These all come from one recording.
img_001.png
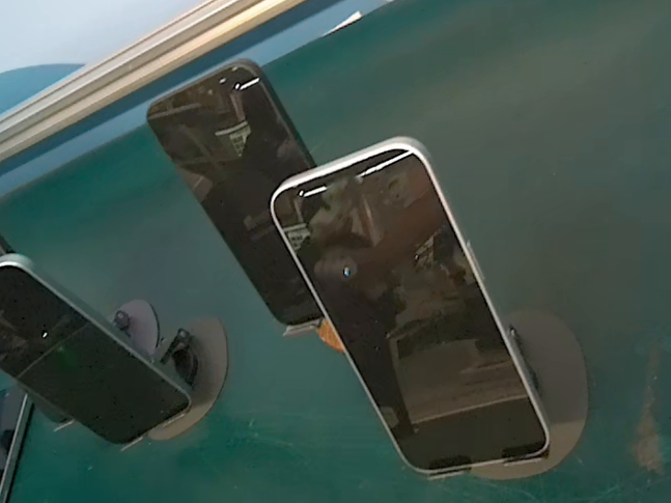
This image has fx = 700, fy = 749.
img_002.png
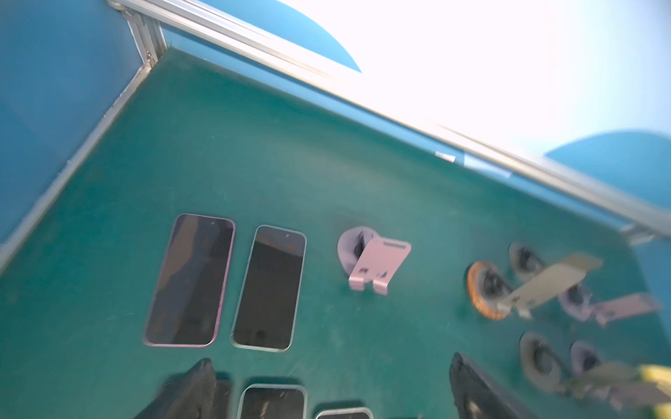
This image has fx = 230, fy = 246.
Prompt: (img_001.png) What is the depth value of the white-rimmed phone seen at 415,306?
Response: About 11.3 in

